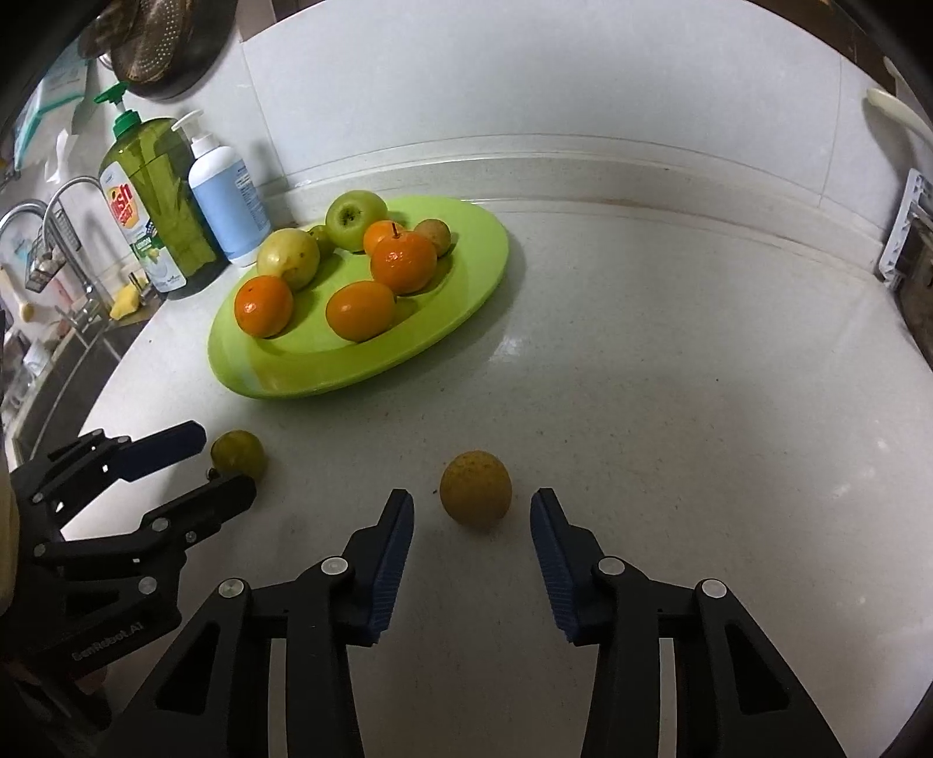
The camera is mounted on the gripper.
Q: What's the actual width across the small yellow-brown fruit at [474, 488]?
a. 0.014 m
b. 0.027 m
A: b. 0.027 m
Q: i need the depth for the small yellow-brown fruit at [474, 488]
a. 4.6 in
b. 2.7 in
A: a. 4.6 in
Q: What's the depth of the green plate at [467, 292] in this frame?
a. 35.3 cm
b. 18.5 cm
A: b. 18.5 cm
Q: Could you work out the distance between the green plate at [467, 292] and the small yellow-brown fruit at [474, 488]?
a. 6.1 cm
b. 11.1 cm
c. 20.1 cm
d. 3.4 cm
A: b. 11.1 cm
